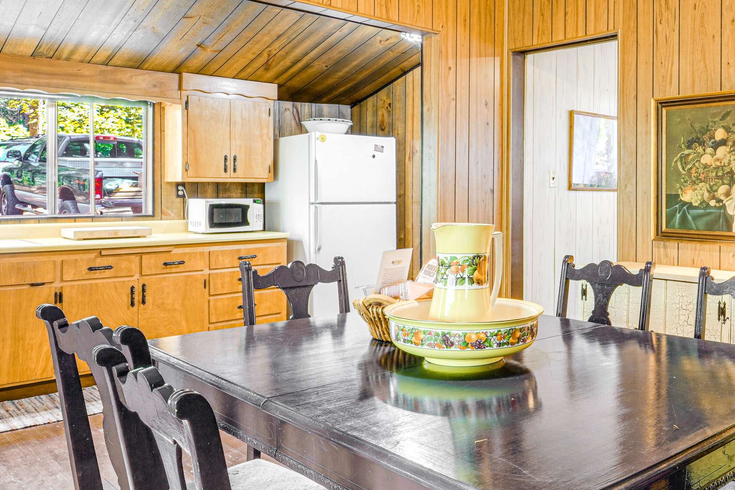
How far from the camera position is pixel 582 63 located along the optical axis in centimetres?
504

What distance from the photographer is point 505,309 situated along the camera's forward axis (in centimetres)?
179

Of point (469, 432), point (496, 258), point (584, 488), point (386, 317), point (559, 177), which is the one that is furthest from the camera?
point (559, 177)

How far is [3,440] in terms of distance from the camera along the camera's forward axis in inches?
162

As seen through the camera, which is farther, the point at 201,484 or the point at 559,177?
the point at 559,177

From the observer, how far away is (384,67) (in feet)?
19.8

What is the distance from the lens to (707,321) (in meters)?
3.04

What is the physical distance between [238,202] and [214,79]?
3.06 feet

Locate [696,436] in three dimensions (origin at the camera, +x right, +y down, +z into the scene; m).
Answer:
(0.55, 0.32, 1.16)

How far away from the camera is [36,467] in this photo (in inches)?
144

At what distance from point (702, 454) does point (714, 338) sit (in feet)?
6.76

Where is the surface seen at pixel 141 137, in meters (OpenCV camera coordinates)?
(-1.57, -0.79, 6.00)

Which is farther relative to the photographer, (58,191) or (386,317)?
(58,191)

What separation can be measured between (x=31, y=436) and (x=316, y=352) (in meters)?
2.72

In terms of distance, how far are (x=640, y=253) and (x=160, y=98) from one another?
364 centimetres

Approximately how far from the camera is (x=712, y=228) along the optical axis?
342cm

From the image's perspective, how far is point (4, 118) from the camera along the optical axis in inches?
221

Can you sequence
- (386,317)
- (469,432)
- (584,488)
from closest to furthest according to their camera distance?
(584,488) < (469,432) < (386,317)

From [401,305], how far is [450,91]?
2.81m

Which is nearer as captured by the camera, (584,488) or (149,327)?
(584,488)

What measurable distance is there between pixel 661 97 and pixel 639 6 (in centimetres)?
54

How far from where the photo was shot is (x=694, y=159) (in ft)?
11.5

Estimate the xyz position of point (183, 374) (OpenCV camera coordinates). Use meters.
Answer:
(-0.41, 0.31, 1.93)
